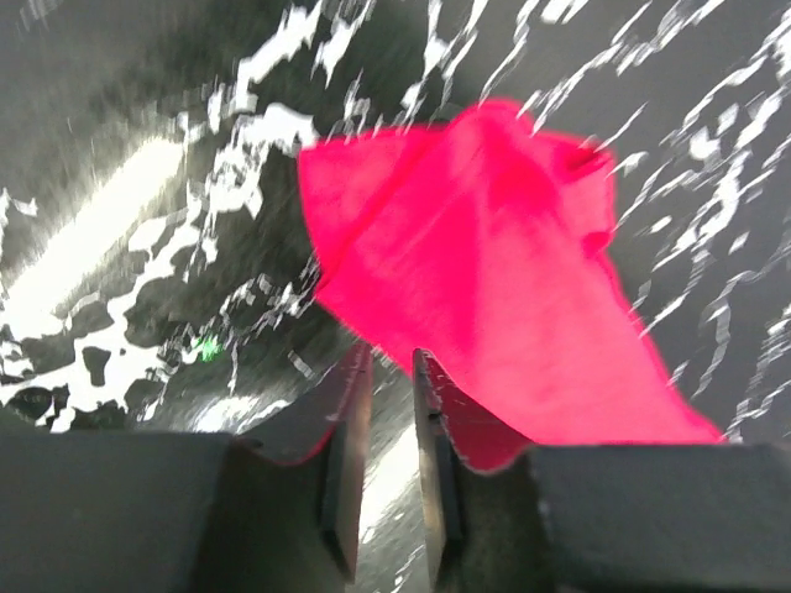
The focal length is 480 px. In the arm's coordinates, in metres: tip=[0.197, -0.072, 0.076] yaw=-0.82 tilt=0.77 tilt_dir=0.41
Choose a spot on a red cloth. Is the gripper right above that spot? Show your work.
Red cloth: at (462, 234)
Going straight down, the gripper lands at: (347, 324)
Error right in the image ≈ 0.046 m
Error up in the image ≈ 0.039 m
Image right, in the arm's axes = (cos(yaw), sin(yaw)) = (cos(-0.82), sin(-0.82)) = (0.682, -0.731)
Image up, in the arm's axes = (-sin(yaw), cos(yaw)) = (0.731, 0.682)
Move = error right · image right + error up · image up = 0.046 · (0.682, -0.731) + 0.039 · (0.731, 0.682) = (0.060, -0.007) m
Goal = tip + move = (0.197, -0.072) + (0.060, -0.007) = (0.257, -0.079) m
Distance to move = √(0.060² + (-0.007)²) = 0.060 m
Lined up (within 0.02 m)? 0.060 ≥ 0.02, so no
